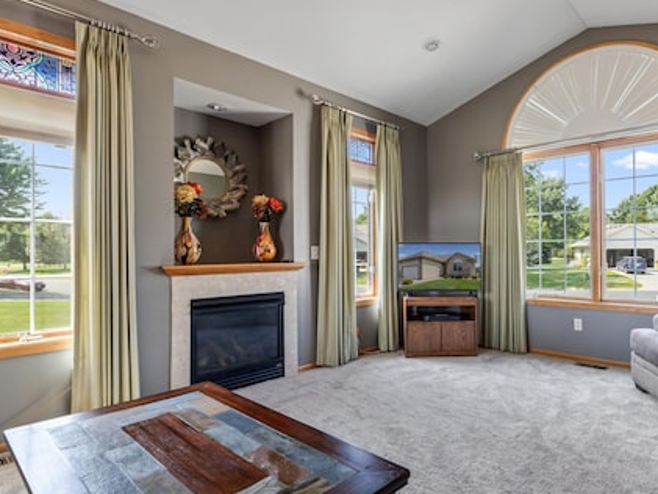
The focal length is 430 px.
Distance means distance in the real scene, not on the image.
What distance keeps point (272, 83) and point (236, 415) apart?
296 cm

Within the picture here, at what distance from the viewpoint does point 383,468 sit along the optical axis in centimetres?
125

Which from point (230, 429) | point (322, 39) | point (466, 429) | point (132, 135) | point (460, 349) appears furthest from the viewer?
point (460, 349)

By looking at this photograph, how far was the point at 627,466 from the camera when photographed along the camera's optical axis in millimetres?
1939

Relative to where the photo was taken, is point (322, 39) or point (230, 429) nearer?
point (230, 429)

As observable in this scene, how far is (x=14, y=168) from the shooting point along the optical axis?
2.84 m

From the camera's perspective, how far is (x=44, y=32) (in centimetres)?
281

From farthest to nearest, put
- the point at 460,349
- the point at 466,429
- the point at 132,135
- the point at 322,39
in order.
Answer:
the point at 460,349 > the point at 322,39 > the point at 132,135 > the point at 466,429

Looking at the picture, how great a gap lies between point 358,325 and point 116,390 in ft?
7.81

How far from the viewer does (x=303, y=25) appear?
11.1 feet

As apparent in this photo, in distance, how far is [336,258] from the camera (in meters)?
4.10

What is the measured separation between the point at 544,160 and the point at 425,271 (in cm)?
176

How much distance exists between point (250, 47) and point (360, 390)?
285 cm

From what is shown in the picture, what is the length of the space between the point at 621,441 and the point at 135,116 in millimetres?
3638

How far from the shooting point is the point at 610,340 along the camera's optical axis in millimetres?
3740

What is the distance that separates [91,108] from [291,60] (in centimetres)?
164

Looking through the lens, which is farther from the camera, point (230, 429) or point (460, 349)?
point (460, 349)

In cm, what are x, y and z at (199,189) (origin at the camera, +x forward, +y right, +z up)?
(356, -99, 45)

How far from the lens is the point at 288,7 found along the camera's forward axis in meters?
3.19

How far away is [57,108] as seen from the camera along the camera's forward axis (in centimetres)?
290

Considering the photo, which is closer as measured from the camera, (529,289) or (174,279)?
(174,279)

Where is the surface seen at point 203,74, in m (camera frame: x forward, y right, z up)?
(3.41, -0.91, 1.30)

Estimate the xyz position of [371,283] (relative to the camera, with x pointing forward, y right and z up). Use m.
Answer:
(4.80, 0.50, -0.42)
